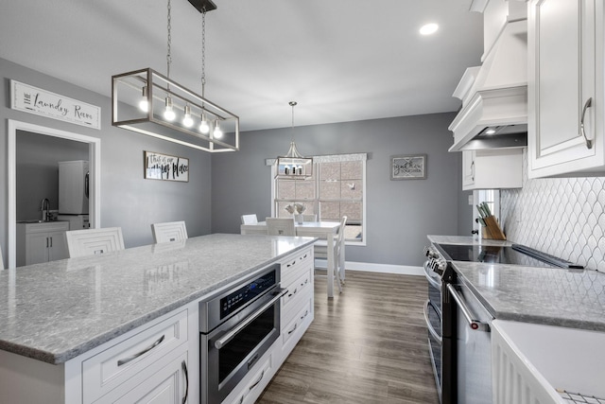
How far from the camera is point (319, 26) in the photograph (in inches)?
88.8

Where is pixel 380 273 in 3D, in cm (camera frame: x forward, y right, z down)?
(461, 130, 120)

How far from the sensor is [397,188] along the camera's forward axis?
15.2 ft

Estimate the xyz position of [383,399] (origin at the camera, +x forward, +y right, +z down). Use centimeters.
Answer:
(171, 50, 122)

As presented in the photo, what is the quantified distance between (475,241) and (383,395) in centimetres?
139

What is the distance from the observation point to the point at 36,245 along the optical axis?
141 inches

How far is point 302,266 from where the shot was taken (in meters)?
2.32

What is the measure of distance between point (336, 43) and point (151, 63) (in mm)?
1913

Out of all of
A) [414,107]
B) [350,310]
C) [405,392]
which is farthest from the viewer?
[414,107]

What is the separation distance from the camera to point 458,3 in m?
1.97

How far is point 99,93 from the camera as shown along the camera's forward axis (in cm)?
363

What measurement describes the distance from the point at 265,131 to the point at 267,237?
3.32m

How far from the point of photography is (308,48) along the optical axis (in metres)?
2.57

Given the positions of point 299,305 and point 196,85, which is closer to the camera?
point 299,305

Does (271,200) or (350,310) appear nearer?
(350,310)

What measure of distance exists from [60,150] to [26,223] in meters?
1.77

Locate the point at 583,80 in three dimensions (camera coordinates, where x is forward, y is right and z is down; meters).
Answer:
(0.84, 0.85, -0.37)

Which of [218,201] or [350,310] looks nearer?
[350,310]

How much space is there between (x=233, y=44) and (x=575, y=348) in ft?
9.47

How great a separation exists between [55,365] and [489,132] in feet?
7.04

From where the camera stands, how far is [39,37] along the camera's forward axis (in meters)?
2.38

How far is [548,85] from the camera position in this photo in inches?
41.4

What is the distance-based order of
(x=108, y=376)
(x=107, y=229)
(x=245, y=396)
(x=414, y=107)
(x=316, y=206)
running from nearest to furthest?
(x=108, y=376), (x=245, y=396), (x=107, y=229), (x=414, y=107), (x=316, y=206)
